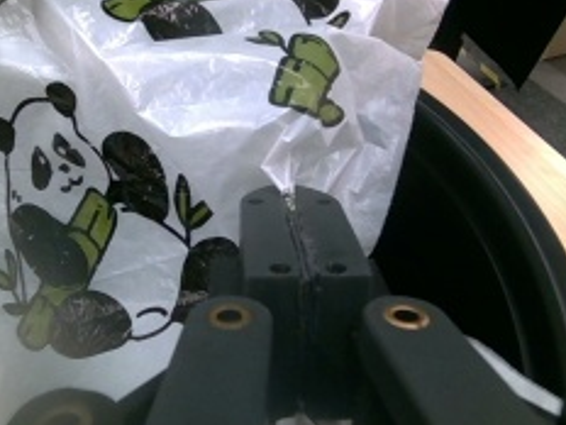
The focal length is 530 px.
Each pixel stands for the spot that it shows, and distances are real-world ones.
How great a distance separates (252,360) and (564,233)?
514 mm

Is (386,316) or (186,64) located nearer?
(386,316)

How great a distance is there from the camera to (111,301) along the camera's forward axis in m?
0.142

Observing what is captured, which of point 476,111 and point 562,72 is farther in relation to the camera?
point 562,72

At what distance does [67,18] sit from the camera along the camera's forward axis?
0.149 metres

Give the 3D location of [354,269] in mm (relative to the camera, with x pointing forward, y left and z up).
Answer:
(83, -11, -9)

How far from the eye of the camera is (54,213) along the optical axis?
0.150m

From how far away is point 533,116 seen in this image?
172.9 cm

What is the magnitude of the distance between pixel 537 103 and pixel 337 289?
191.7cm

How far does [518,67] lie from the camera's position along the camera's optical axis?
1552 mm

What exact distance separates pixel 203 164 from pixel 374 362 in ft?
0.268

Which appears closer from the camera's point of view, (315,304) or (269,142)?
(315,304)

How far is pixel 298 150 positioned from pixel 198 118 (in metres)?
0.028

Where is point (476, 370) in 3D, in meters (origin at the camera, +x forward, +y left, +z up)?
(0.063, -0.022, -0.018)

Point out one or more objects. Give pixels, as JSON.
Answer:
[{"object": "film", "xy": [89, 113]}]

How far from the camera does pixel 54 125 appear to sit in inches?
5.89

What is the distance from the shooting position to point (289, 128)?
0.461 ft

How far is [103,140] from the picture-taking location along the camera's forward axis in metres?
0.147
